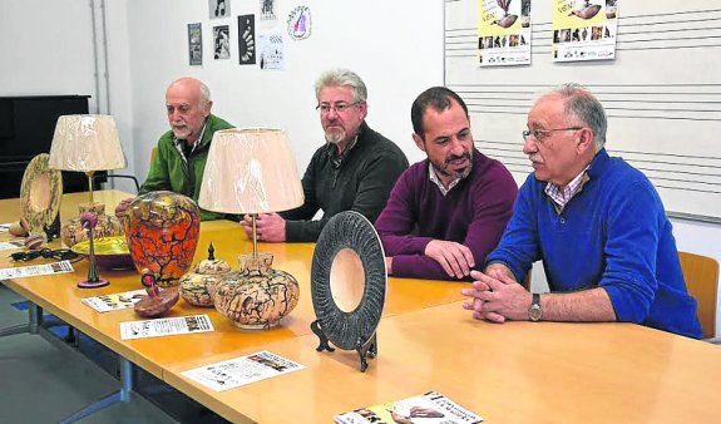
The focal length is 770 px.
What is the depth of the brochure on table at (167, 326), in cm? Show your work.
Edge pixels: (119, 331), (211, 322)
Physical size: about 23.5 cm
Size in pixels = sqrt((211 - 119)^2 + (331 - 322)^2) = 92 px
Distance from the camera = focal length * physical size / size in pixels = 770 * 23.5 / 92 = 196.7 cm
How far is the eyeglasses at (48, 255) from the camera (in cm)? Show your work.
Edge pixels: (10, 255), (77, 254)
Physical size: about 23.7 cm
Size in pixels = sqrt((77 - 10)^2 + (255 - 254)^2) = 67 px
Distance from the camera = focal length * physical size / size in pixels = 770 * 23.7 / 67 = 272.4 cm
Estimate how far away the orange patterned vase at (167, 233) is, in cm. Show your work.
Edge pixels: (162, 191), (162, 286)
Physical size: about 28.2 cm
Size in pixels = 286 - 191 = 95 px
Distance from the camera = focal length * physical size / size in pixels = 770 * 28.2 / 95 = 228.6 cm
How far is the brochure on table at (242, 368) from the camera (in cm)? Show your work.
Edge pixels: (181, 374), (304, 367)
Physical size: about 26.3 cm
Size in pixels = sqrt((304 - 181)^2 + (374 - 367)^2) = 123 px
Distance from the camera = focal length * physical size / size in pixels = 770 * 26.3 / 123 = 164.6 cm
